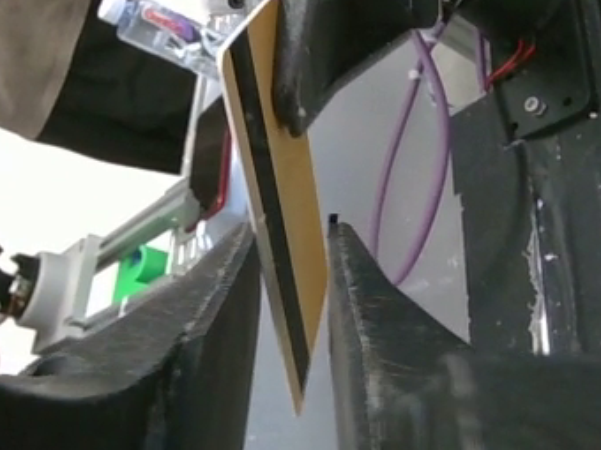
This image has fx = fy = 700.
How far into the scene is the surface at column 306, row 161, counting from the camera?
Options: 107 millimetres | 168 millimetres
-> 168 millimetres
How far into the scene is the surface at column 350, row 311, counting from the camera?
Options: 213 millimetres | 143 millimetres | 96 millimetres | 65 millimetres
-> 96 millimetres
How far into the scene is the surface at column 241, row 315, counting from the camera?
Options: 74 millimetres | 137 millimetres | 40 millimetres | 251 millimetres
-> 137 millimetres
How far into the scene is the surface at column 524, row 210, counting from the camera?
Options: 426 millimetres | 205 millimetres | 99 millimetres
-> 426 millimetres
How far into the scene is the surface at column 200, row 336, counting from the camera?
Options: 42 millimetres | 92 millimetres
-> 92 millimetres
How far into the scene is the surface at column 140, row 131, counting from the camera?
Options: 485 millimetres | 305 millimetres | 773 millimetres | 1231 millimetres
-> 1231 millimetres
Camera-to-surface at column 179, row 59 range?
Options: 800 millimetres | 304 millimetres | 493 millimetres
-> 800 millimetres
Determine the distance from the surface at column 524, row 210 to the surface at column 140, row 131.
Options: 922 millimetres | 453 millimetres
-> 922 millimetres
